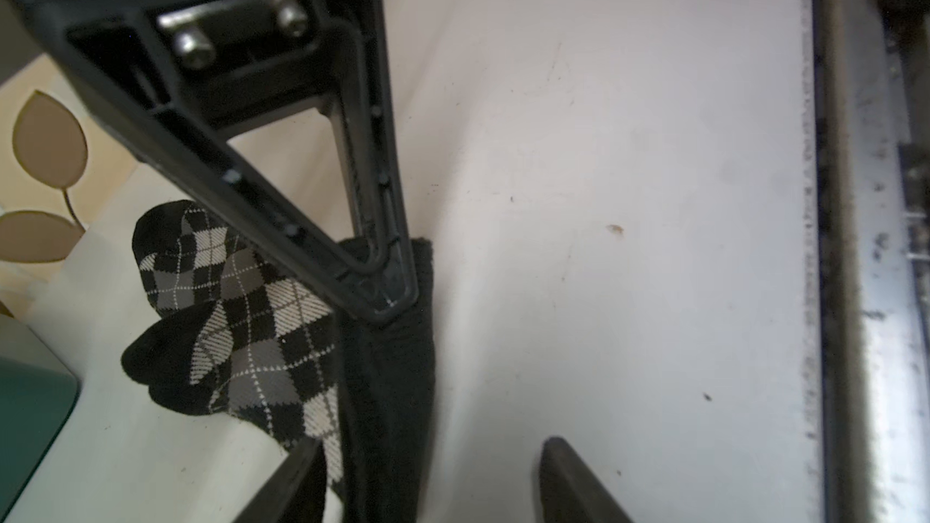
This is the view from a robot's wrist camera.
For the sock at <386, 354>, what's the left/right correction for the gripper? Left 1.1 centimeters.
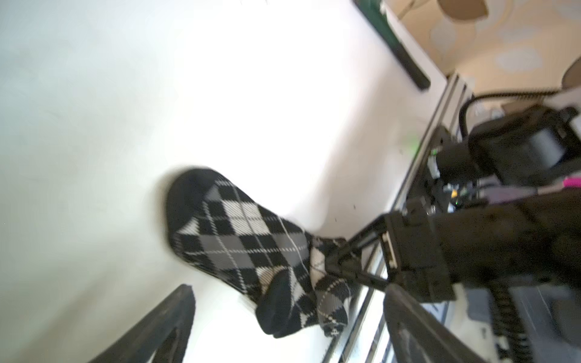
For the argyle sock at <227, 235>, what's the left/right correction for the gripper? Left 5.8 centimeters.
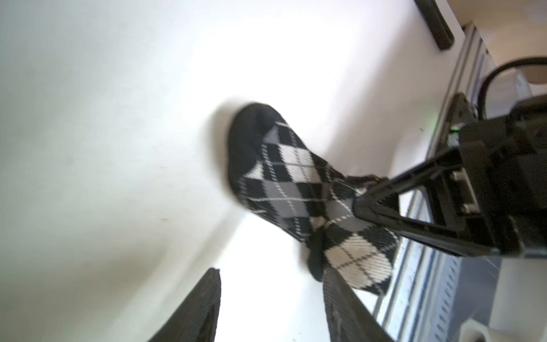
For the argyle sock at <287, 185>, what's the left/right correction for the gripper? Right 1.4 centimeters.
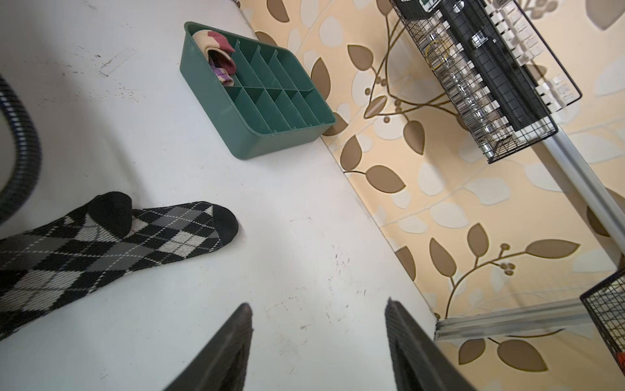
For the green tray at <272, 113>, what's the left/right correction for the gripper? Left 9.7 centimeters.
